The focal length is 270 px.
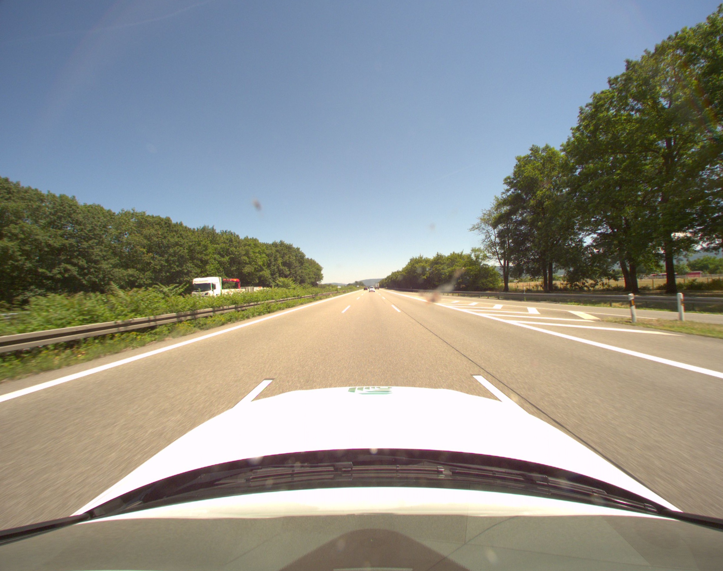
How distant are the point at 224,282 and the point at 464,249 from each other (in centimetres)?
5059

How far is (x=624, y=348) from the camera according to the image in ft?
20.8

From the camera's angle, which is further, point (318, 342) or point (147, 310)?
point (147, 310)

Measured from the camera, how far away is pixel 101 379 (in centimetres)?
462

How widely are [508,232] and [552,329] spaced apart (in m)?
33.5

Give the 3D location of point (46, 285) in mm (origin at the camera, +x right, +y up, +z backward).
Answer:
(-48826, -179, -41301)

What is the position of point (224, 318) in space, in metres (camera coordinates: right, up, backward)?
(-6.18, -1.48, -11.80)

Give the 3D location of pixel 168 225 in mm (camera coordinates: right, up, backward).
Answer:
(-40644, 11937, -55545)

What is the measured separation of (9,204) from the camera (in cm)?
3505

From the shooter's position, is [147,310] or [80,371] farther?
[147,310]

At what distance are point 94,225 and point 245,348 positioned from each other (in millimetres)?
53710

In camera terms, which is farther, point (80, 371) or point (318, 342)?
point (318, 342)

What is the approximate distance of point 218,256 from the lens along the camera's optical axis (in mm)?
66695

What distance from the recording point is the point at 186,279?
53.5 m

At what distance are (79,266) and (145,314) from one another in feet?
154

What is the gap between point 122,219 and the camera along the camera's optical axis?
1904 inches

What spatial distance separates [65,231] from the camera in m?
38.8

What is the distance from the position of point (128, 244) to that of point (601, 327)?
211 feet

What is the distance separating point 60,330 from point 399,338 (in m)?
7.94

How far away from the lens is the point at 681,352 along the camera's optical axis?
5.76m

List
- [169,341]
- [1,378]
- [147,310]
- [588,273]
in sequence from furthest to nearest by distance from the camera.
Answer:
[588,273], [147,310], [169,341], [1,378]

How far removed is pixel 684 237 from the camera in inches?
735

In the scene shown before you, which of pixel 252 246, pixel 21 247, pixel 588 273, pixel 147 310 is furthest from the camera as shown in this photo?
pixel 252 246
